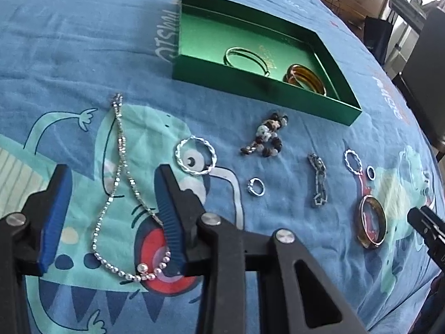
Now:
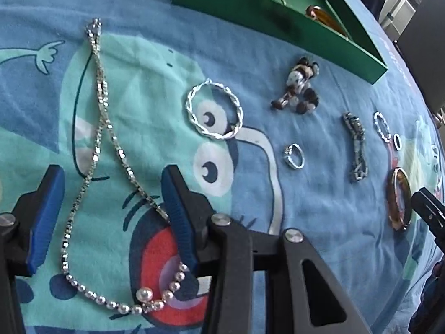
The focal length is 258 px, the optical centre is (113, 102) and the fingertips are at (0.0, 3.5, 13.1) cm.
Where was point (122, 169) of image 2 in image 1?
[132, 191]
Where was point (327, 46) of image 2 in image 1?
[300, 101]
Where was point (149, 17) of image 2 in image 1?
[155, 91]
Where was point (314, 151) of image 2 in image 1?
[275, 183]
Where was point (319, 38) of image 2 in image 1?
[293, 96]
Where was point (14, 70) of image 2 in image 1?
[64, 127]
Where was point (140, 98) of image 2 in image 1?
[145, 148]
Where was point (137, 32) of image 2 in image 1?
[146, 103]
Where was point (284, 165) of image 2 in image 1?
[246, 193]
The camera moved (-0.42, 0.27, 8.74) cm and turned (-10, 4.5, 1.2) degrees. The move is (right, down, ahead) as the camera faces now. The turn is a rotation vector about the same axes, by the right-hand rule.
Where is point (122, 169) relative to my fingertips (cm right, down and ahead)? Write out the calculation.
Match in image 1: (132, 191)
Lens distortion: too large to triangulate
Depth by eye ≈ 12.9 cm
Right of the camera ≈ 0.5 cm
Down from the camera ≈ 3.5 cm
From the fingertips = (right, down, depth) - fingertips = (0.5, 3.5, 12.9) - (0.0, 3.5, 13.1) = (0.5, 0.0, -0.2) cm
Between the fingers? yes
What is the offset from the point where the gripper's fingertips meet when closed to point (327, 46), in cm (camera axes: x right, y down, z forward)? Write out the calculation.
Match in image 1: (300, 101)
Lens distortion: too large to triangulate
Depth by eye ≈ 18.9 cm
Right of the camera ≈ 21.6 cm
Down from the camera ≈ -5.7 cm
From the fingertips = (right, down, depth) - fingertips = (21.6, -5.7, 18.9) - (0.0, 3.5, 13.1) = (21.6, -9.2, 5.8) cm
Between the fingers? no
